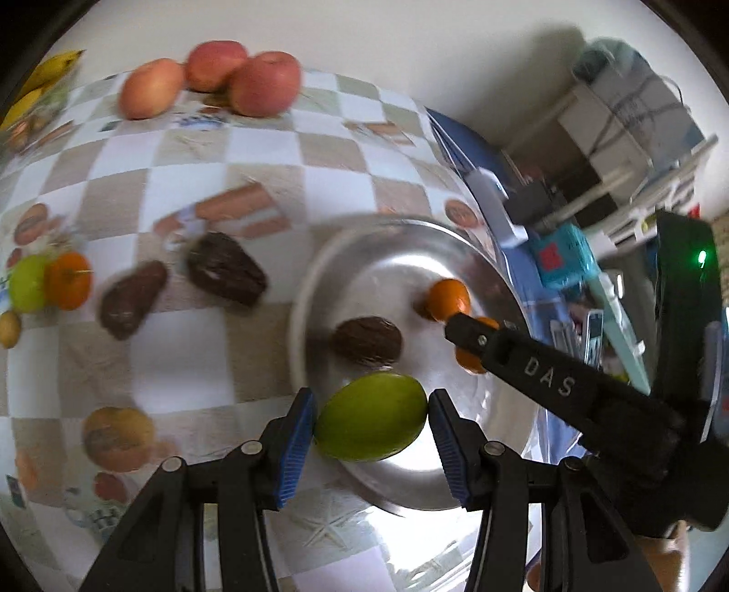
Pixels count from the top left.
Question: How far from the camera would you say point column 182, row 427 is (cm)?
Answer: About 12.6 centimetres from the camera.

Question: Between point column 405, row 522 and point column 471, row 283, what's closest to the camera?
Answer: It looks like point column 405, row 522 is nearer.

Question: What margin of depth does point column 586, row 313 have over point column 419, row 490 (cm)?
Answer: By about 11.2 centimetres.

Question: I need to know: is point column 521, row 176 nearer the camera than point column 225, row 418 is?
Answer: No.

